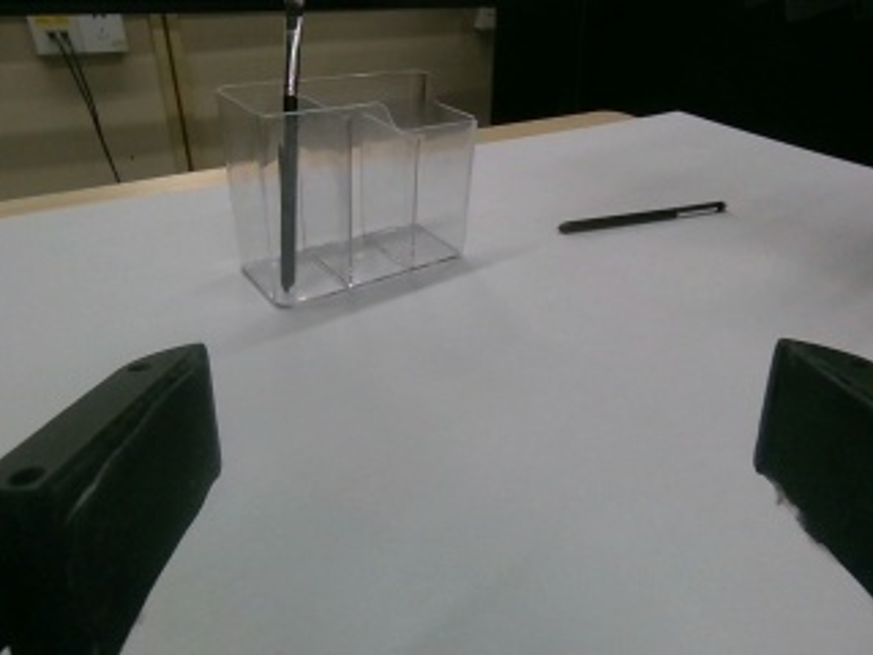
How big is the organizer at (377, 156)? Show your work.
Real size: about 13.2 cm
Edges: (232, 197), (471, 177)
Apparent size = sqrt((471 - 232)^2 + (197 - 177)^2) = 240 px
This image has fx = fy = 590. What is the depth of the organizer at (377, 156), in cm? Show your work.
Distance from the camera = focal length * real size / apparent size = 590 * 13.2 / 240 = 32.5 cm
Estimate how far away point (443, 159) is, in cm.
32.5
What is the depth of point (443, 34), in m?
1.744
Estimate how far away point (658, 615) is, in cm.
18.3
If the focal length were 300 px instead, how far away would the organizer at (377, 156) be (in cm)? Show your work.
Distance from the camera = focal length * real size / apparent size = 300 * 13.2 / 240 = 16.5 cm
